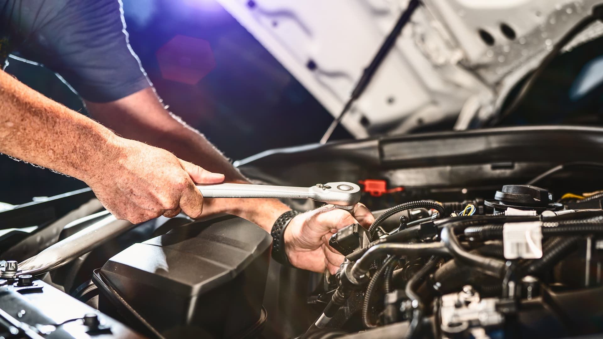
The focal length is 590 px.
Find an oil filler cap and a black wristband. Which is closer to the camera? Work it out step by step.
Oil filler cap: at (523, 198), depth ~ 60.7 cm
Black wristband: at (281, 237), depth ~ 81.2 cm
Depths: 60.7 < 81.2
Closer: oil filler cap
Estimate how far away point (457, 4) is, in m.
1.042
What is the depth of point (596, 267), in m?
0.467
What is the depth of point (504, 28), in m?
1.027
